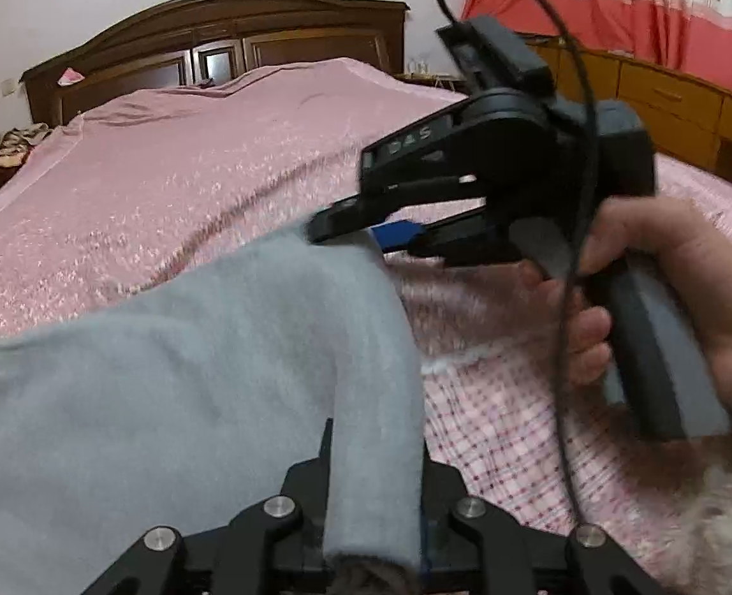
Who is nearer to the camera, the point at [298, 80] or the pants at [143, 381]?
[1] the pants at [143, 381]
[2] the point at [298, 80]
1
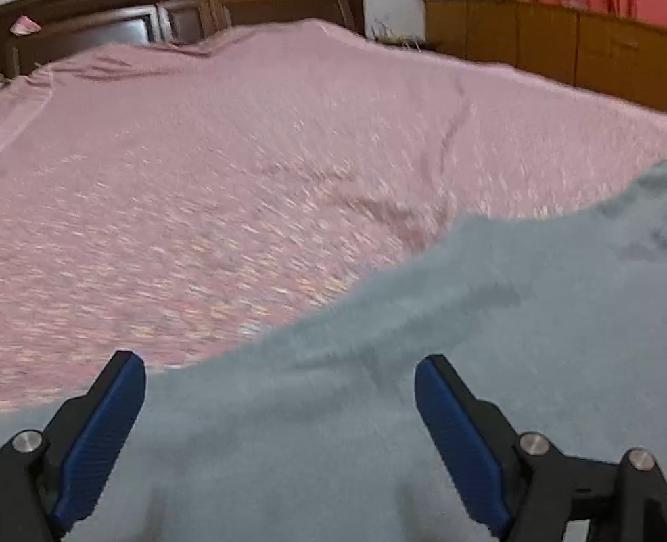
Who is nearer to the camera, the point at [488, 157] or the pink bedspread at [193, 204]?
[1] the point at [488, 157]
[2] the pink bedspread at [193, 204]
2
